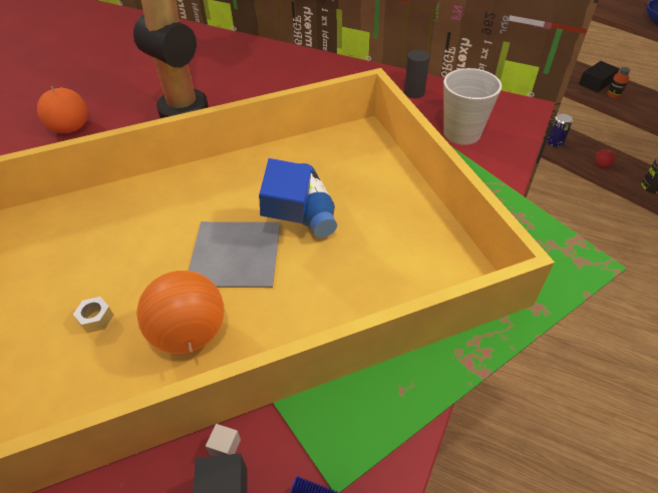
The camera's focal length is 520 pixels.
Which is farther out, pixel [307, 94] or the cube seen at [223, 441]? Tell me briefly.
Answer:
pixel [307, 94]
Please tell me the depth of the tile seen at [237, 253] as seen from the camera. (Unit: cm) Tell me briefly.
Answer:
Looks like 62 cm.
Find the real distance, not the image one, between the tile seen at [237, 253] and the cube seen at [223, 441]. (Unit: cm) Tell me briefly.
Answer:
Looks like 23 cm.
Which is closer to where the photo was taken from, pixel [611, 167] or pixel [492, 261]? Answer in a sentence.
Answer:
It looks like pixel [492, 261] is nearer.
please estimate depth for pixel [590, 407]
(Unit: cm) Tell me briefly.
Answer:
Around 140 cm.
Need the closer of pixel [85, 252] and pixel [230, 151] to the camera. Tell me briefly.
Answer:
pixel [85, 252]
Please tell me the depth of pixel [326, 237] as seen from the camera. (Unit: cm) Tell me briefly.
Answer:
Close to 64 cm.
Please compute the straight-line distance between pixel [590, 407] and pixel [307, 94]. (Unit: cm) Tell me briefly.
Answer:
Roughly 119 cm in a straight line.
